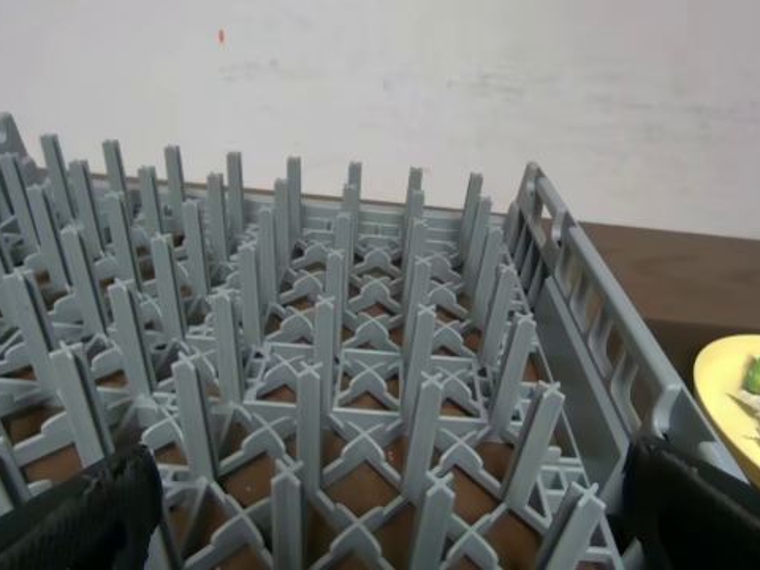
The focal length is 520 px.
The gripper must shift which way to line up with the yellow plate at [725, 358], left or right?
Answer:
right
Give the lateral move that would center the gripper on the grey plastic grid rack at [371, 363]. Give it in mm.
Answer:
left by 10
What's the remaining forward stroke to the grey plastic grid rack at [371, 363]? Give it in mm. Digits only.
Answer:
221
Tool tip moves 500 mm along its heading. Still short of the yellow plate at [725, 358] afterwards? Write 1 for yes and 0 for no.
Answer:
0
